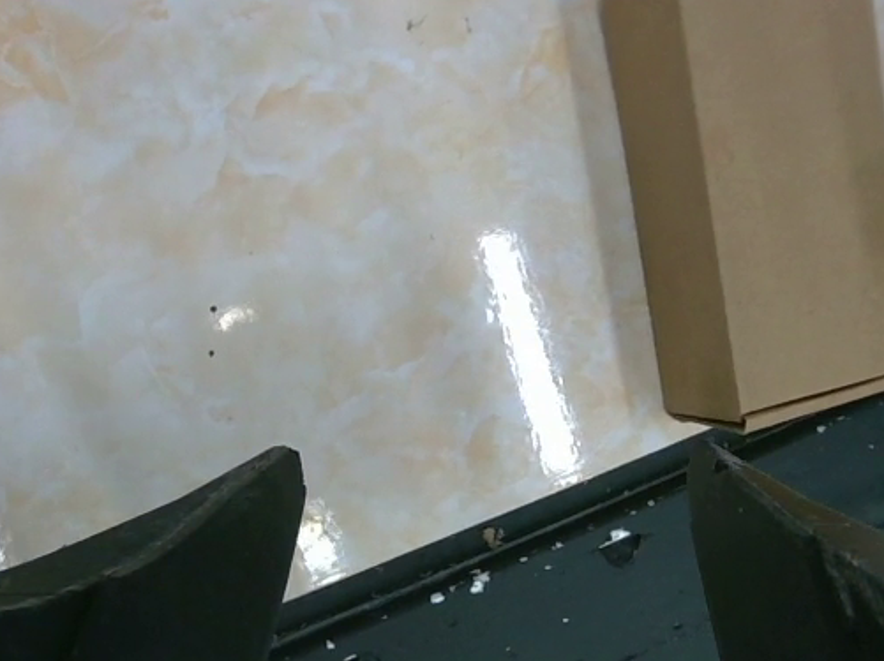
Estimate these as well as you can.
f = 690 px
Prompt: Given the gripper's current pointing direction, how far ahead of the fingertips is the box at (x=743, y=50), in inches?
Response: 6.9 inches.

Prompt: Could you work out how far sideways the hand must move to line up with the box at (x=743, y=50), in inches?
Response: Right by 3.6 inches.

